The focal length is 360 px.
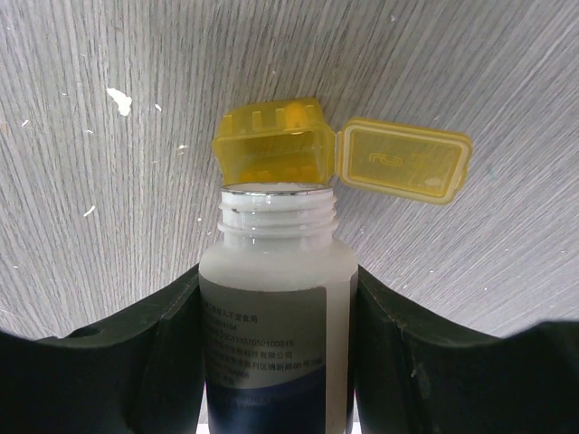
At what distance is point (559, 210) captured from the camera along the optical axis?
192mm

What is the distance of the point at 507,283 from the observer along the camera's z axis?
0.830ft

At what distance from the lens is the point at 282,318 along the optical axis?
0.09m

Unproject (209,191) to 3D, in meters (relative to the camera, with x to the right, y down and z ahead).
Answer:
(-0.034, -0.014, 0.162)

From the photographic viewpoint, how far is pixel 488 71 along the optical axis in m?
0.13

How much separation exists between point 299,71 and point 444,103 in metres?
0.06

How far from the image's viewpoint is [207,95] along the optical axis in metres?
0.13

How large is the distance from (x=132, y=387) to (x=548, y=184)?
0.20m

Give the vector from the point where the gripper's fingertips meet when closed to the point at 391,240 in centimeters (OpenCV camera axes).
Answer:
(6.3, -0.7, 5.2)

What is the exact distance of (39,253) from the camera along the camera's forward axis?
0.19 meters

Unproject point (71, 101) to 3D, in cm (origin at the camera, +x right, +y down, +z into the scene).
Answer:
(-7.5, -4.2, 12.4)

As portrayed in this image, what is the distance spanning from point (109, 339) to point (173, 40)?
9.2cm

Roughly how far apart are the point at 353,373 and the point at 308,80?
100 millimetres

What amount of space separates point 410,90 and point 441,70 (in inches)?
0.48

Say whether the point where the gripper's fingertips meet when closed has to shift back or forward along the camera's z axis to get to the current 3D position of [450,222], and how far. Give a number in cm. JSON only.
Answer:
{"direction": "forward", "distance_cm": 4.4}

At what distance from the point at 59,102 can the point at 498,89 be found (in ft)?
0.53

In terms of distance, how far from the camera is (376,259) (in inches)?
8.48

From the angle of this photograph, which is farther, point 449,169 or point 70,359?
point 449,169

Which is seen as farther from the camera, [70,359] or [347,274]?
[347,274]

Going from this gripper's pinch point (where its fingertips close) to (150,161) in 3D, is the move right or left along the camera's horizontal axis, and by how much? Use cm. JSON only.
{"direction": "left", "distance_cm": 5.3}

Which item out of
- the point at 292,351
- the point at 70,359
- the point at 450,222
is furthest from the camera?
the point at 450,222

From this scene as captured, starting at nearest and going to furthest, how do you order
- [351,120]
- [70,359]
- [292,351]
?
[70,359] → [292,351] → [351,120]

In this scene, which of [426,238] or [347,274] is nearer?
[347,274]

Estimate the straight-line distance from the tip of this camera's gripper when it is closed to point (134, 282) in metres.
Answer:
0.11

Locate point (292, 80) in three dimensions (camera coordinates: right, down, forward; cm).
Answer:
(0.3, -4.9, 12.4)

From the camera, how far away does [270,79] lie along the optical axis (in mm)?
123

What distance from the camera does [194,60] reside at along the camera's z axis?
0.382 ft
